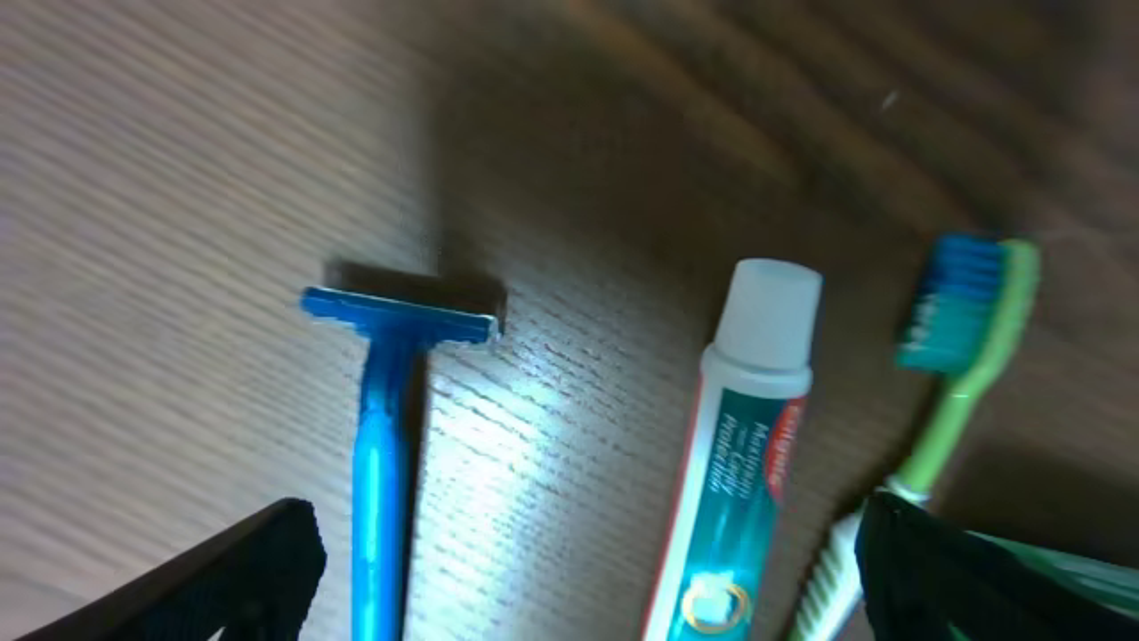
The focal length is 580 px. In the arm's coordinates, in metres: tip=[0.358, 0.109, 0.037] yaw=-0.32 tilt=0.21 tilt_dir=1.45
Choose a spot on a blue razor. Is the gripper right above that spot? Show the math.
Blue razor: at (404, 328)
Spot straight below the gripper: (577, 417)
Gap right in the image ≈ -0.037 m
Gap up in the image ≈ 0.023 m
Image right, in the arm's axes = (cos(yaw), sin(yaw)) = (cos(-0.32), sin(-0.32)) = (0.949, -0.315)
Image up, in the arm's axes = (-sin(yaw), cos(yaw)) = (0.315, 0.949)
Move = gap right * image right + gap up * image up = -0.037 * (0.949, -0.315) + 0.023 * (0.315, 0.949) = (-0.028, 0.033) m
Target = tip + move = (0.358, 0.109) + (-0.028, 0.033) = (0.330, 0.142) m
Length of the move = sqrt((-0.028)^2 + 0.033^2) = 0.043 m
Lined up (within 0.02 m)? 0.043 >= 0.02, so no
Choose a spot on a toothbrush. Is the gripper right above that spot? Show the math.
Toothbrush: at (983, 275)
Spot straight below the gripper: (577, 417)
Gap right in the image ≈ 0.084 m
Gap up in the image ≈ 0.037 m
Image right, in the arm's axes = (cos(yaw), sin(yaw)) = (cos(-0.32), sin(-0.32)) = (0.949, -0.315)
Image up, in the arm's axes = (-sin(yaw), cos(yaw)) = (0.315, 0.949)
Move = gap right * image right + gap up * image up = 0.084 * (0.949, -0.315) + 0.037 * (0.315, 0.949) = (0.091, 0.009) m
Target = tip + move = (0.358, 0.109) + (0.091, 0.009) = (0.449, 0.118) m
Length of the move = sqrt(0.091^2 + 0.009^2) = 0.091 m
Lined up (within 0.02 m)? 0.091 >= 0.02, so no
